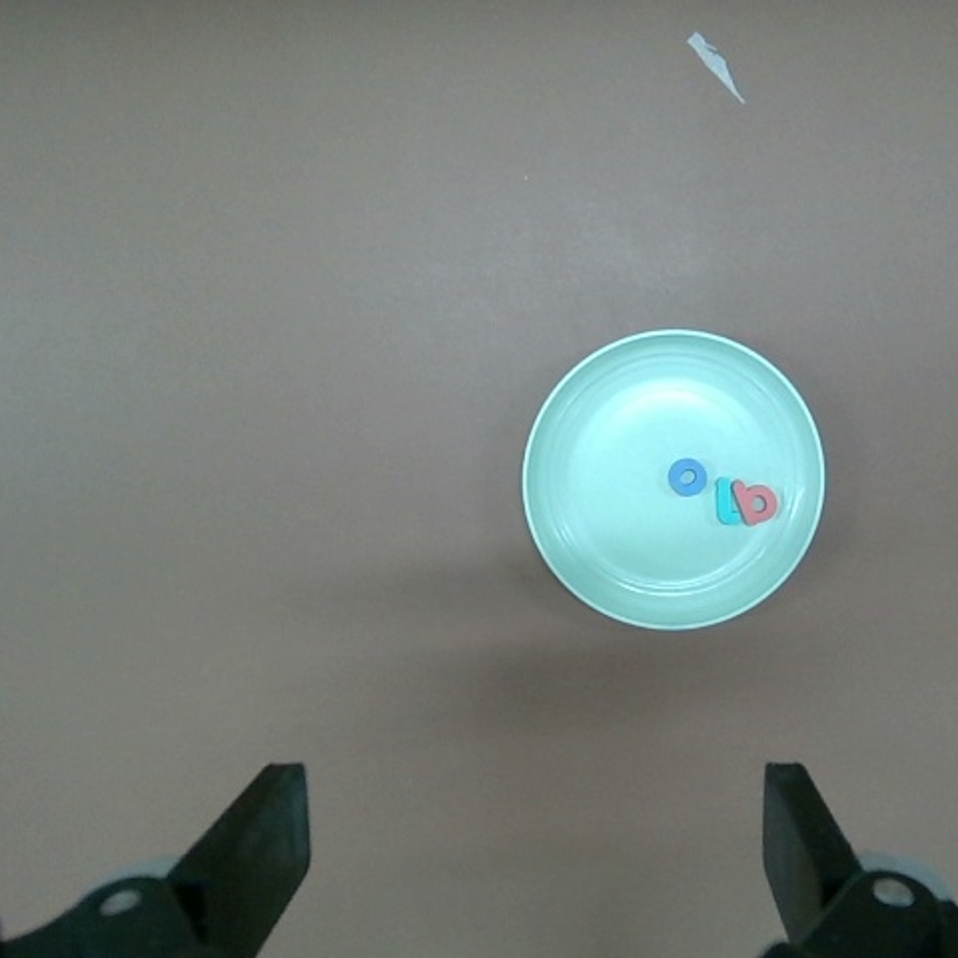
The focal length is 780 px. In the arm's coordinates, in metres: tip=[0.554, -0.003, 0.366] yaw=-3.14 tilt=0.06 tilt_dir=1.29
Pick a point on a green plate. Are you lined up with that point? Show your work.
Green plate: pixel (635, 527)
Where the gripper would land: (581, 500)
Gap right in the picture ≈ 0.037 m
Gap up in the picture ≈ -0.020 m
Picture right, in the arm's axes = (cos(yaw), sin(yaw)) = (cos(-3.14), sin(-3.14)) = (-1.000, -0.002)
Picture up, in the arm's axes = (-sin(yaw), cos(yaw)) = (0.002, -1.000)
Move = gap right × picture right + gap up × picture up = 0.037 × (-1.000, -0.002) + (-0.020) × (0.002, -1.000) = (-0.037, 0.020) m
Target = tip + move = (0.554, -0.003) + (-0.037, 0.020) = (0.517, 0.017) m
Length of the move = √((-0.037)² + 0.020²) = 0.042 m
Lined up (within 0.02 m)? 0.042 ≥ 0.02, so no
